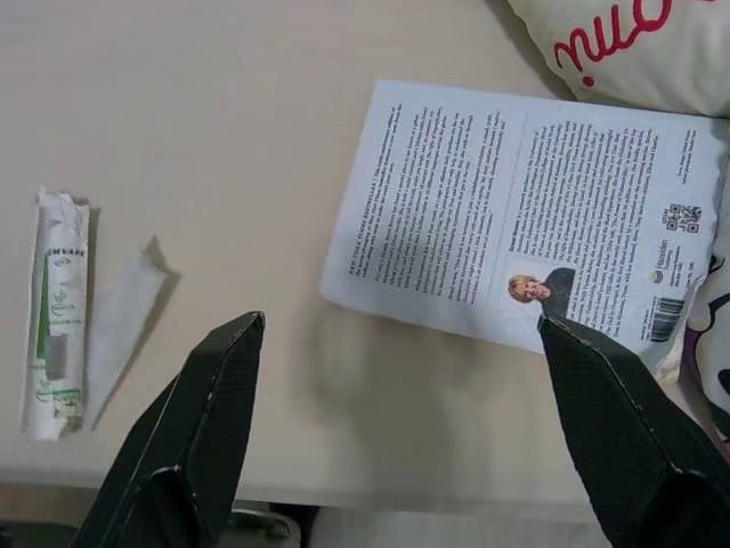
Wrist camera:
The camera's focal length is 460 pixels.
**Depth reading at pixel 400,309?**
Depth: 25.2 cm.

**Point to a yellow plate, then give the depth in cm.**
I can't find the yellow plate in this picture.

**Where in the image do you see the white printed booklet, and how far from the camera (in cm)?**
525,224, 23.8 cm

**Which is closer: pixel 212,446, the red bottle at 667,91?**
This photo doesn't show any red bottle.

